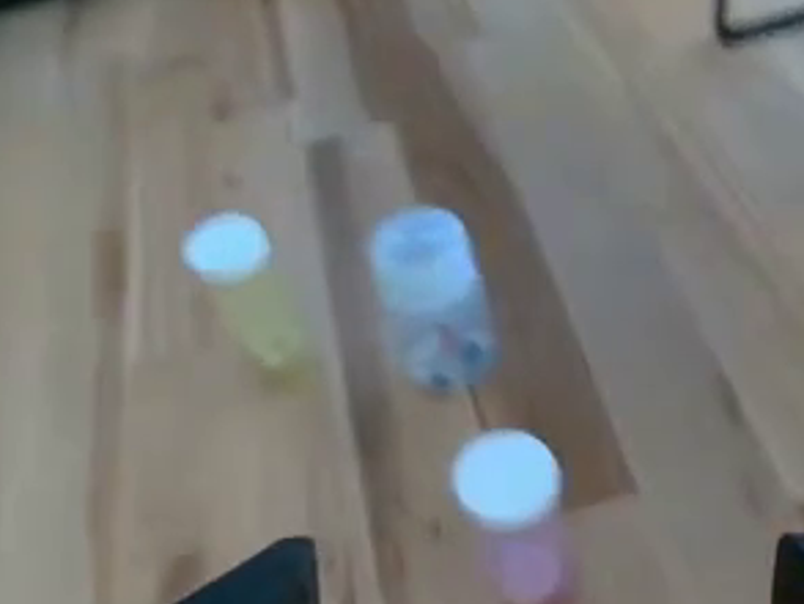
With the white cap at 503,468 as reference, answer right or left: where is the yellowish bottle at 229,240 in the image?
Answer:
left
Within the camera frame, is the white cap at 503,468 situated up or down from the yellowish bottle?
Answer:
down
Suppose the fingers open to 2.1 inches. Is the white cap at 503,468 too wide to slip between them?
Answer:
nope
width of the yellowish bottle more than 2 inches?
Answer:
nope
